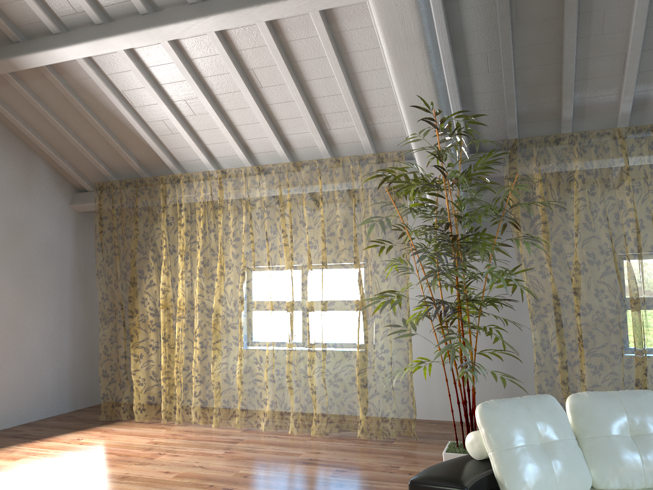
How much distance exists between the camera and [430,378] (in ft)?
18.8

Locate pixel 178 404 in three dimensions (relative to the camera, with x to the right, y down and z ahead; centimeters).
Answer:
(-531, 575, 2036)

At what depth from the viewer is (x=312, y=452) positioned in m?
4.60

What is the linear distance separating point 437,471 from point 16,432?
4745 mm

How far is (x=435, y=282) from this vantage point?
342cm

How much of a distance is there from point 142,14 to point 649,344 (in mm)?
8275

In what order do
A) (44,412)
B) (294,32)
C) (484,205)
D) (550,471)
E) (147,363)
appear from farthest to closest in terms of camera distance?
1. (147,363)
2. (44,412)
3. (294,32)
4. (484,205)
5. (550,471)

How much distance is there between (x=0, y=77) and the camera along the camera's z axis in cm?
523

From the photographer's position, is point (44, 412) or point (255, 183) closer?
point (44, 412)

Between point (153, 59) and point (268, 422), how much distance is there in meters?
10.0

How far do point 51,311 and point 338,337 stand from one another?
7701mm

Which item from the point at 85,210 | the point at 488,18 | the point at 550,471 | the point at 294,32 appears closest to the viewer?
the point at 550,471

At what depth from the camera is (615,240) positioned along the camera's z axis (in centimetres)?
993

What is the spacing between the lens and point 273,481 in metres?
3.91

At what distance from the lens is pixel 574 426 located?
2675mm

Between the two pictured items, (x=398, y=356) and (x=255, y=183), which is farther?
(x=255, y=183)

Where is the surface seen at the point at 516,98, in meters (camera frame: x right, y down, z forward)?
(1.55, -1.19, 4.59)

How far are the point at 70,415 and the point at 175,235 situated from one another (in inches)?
388

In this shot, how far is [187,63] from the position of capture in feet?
15.5

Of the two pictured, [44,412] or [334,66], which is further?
[44,412]

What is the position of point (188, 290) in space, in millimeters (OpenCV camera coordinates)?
(-3689, 1218, 15111)

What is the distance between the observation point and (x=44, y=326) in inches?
243

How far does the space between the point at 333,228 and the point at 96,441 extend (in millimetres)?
8887
